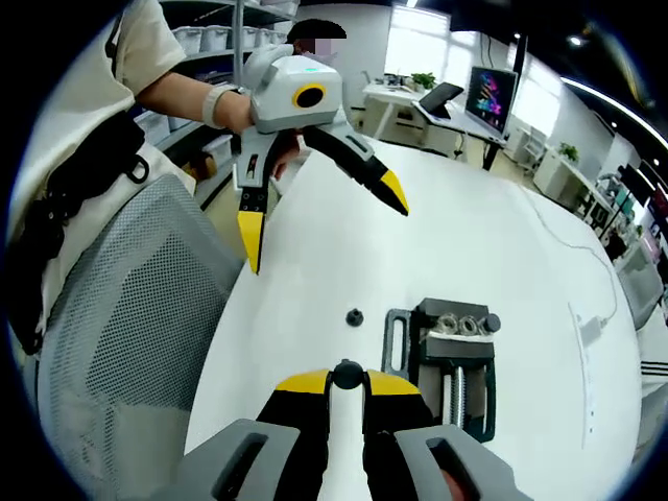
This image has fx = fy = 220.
distance camera the round black held stopper at pixel <349, 374>
Report lengths in m.
0.115

The point at <496, 158> further away than the point at <236, 316>? (yes/no)
yes

Tell me if the point at <278, 353> is nearer to the camera than 0.09 m. (yes/no)
no

Given 0.1 m, is the point at <392, 332> nearer the camera than that? (yes/no)
no

What distance separates the point at <331, 157> from the camera (m)?
0.210

hey which is further back, the point at <368, 337> or the point at <478, 151>
point at <478, 151>

From the round black held stopper at pixel <349, 374>, how far is the point at <478, 151> (m)?
3.822

How far is the point at <278, 353> to the point at <496, 158> (m)?
4.496

